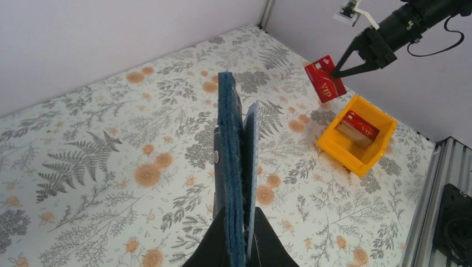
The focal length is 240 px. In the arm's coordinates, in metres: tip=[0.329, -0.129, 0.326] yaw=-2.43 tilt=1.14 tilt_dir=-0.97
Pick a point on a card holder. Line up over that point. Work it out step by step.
Card holder: at (230, 139)
Going straight down, the gripper lands at: (241, 219)
Gap right in the picture ≈ -0.013 m
Gap up in the picture ≈ 0.008 m
Picture right, in the arm's axes = (cos(yaw), sin(yaw)) = (cos(-2.43), sin(-2.43)) = (-0.757, -0.653)
Picture up, in the arm's axes = (-sin(yaw), cos(yaw)) = (0.653, -0.757)
Move = gap right × picture right + gap up × picture up = -0.013 × (-0.757, -0.653) + 0.008 × (0.653, -0.757) = (0.015, 0.002) m
Target = tip + move = (0.329, -0.129) + (0.015, 0.002) = (0.344, -0.127) m
Distance to move = √(0.015² + 0.002²) = 0.015 m
Lined up before moving (within 0.02 m)? 0.015 < 0.02, so yes
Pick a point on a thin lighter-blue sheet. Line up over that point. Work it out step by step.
Thin lighter-blue sheet: at (252, 145)
Going straight down, the gripper lands at: (241, 219)
Gap right in the picture ≈ -0.005 m, ignoring height (the point only appears right of the landing spot because of the viewpoint)
Gap up in the picture ≈ 0.008 m
Picture right, in the arm's axes = (cos(yaw), sin(yaw)) = (cos(-2.43), sin(-2.43)) = (-0.757, -0.653)
Picture up, in the arm's axes = (-sin(yaw), cos(yaw)) = (0.653, -0.757)
Move = gap right × picture right + gap up × picture up = -0.005 × (-0.757, -0.653) + 0.008 × (0.653, -0.757) = (0.009, -0.003) m
Target = tip + move = (0.329, -0.129) + (0.009, -0.003) = (0.338, -0.132) m
Distance to move = √(0.009² + (-0.003)²) = 0.009 m
Lined up before moving (within 0.02 m)? 0.009 < 0.02, so yes
